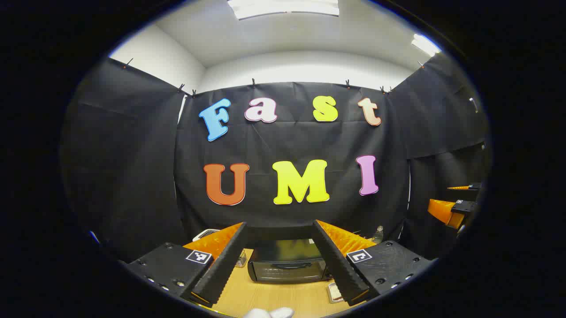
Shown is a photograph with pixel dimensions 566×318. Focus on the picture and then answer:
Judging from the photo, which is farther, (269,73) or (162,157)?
(269,73)

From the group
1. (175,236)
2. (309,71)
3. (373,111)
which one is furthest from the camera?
(309,71)

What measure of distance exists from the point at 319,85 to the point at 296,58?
2.194ft

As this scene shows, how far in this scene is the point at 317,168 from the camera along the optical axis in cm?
78.7

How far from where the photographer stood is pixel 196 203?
75.5 cm

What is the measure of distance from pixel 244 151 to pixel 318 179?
0.470 meters

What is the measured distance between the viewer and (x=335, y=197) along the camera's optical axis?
0.758 metres

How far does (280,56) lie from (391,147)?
4.900 ft

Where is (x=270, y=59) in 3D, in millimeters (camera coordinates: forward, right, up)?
(1151, -115, 1279)

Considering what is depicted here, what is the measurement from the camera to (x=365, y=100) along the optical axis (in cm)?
82.4

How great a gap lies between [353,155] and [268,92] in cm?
74.1

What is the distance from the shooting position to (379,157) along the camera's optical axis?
29.92 inches

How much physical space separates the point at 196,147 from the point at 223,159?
0.746 feet

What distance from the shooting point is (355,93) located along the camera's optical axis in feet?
2.804

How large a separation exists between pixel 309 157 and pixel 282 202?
34.0 cm

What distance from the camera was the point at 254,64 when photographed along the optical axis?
1.162 m

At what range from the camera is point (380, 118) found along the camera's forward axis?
78.4 centimetres

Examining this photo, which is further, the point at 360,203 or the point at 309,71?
the point at 309,71

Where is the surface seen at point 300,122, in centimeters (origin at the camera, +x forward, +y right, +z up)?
(84.5, 12.3, 28.7)

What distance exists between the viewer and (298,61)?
3.552 ft

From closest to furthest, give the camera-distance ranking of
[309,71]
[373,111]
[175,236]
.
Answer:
[175,236], [373,111], [309,71]

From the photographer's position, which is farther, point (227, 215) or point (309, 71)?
point (309, 71)

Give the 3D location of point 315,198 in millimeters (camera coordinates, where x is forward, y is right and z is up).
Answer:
(762, 195, -236)
